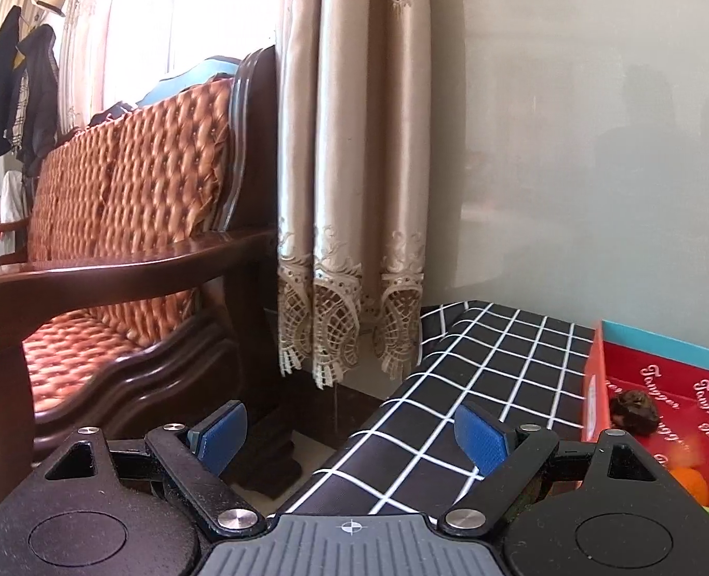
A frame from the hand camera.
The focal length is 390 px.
Find the depth of pixel (x=184, y=267). I need it in centimeters. Format: JSON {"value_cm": 45.3}
Distance from camera to pixel (x=431, y=337): does it exceed 70 centimeters? Format: JSON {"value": false}
what is distance of pixel (x=81, y=322) to the camera
I need it in centimeters. Format: JSON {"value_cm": 77.9}
How far does the camera sit from pixel (x=193, y=262) in centimeters? Format: JSON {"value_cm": 46.6}
farther from camera: pixel (x=631, y=367) or pixel (x=564, y=63)? Format: JSON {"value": "pixel (x=564, y=63)"}
Estimate depth: pixel (x=668, y=279). I need it in centimeters. Format: JSON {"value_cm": 40.5}
